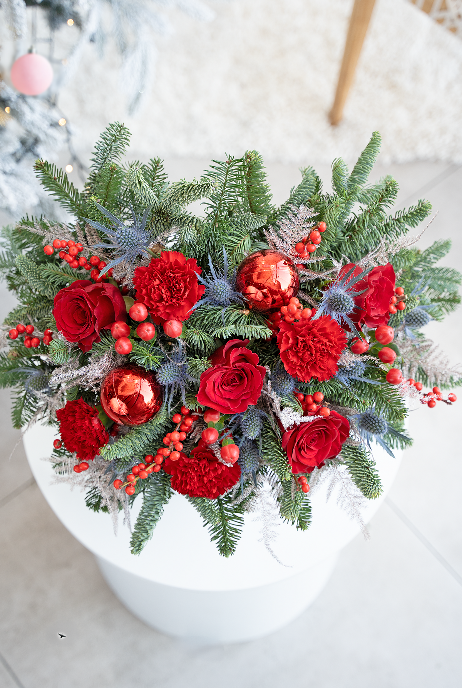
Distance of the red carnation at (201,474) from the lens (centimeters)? Close to 59.2 cm.
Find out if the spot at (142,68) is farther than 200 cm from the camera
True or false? false
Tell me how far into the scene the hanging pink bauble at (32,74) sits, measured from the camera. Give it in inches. Depth: 36.3 in.
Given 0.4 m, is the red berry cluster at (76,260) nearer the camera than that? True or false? false
